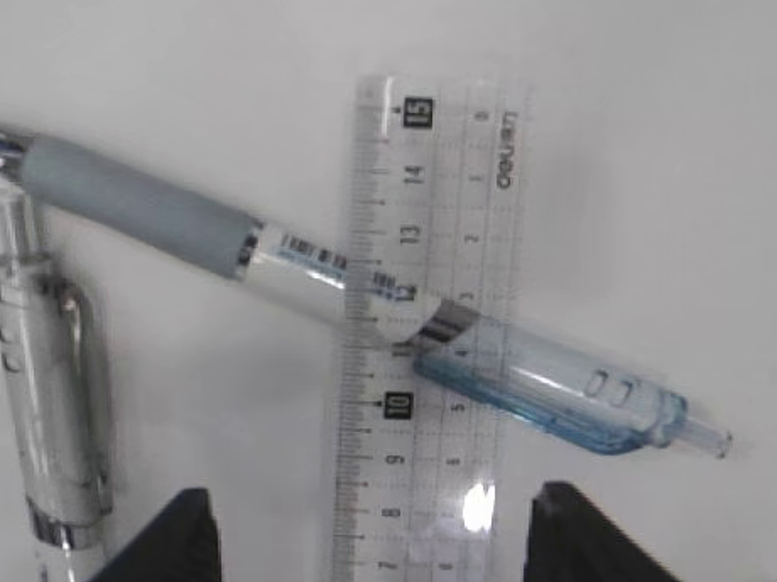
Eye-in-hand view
Assuming the fingertips can cover 1 in in a straight line, is the ruler located at 426,419 too far for them to reach?
=> Yes
Which vertical direction in the image takes the gripper away from the blue pen located at 340,282, down or up?
=> Down
Determine whether a 0.7 in forward translation of the gripper leaves the fingertips short of the point level with the blue pen located at 340,282.
=> Yes
